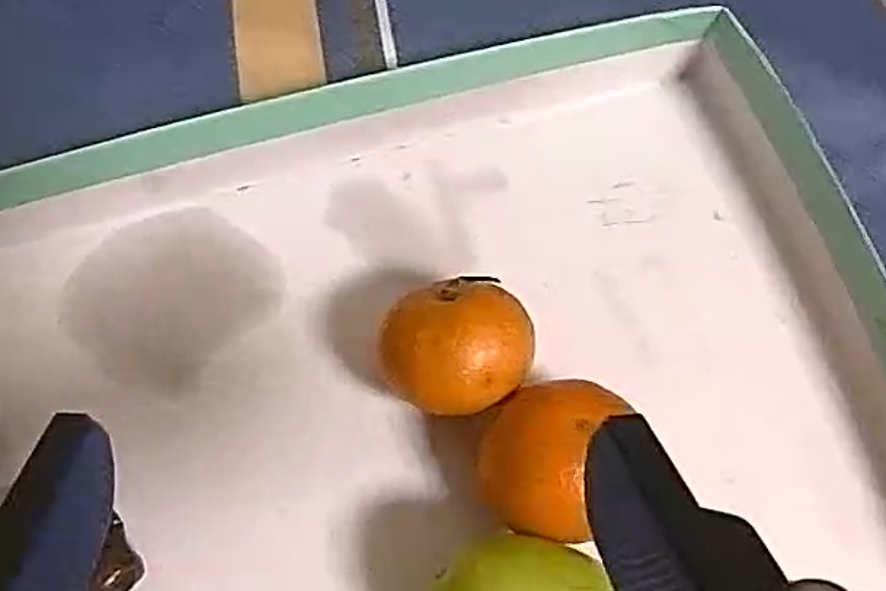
The real-world width of the tangerine @ column 456, row 345 is close to 35 mm.
The camera is separated from the tangerine @ column 456, row 345 by 195 mm.
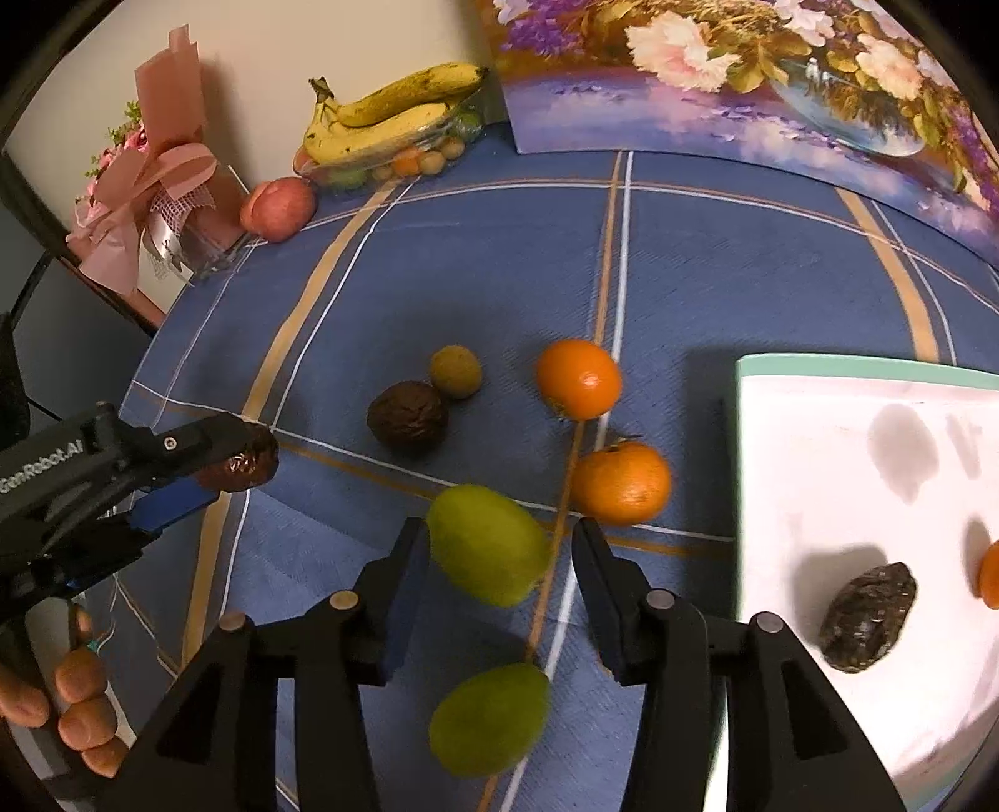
The real-world width of the large green fruit @ column 487, row 542 is close to 43 mm.
The camera is separated from the orange @ column 577, row 373 by 144 mm.
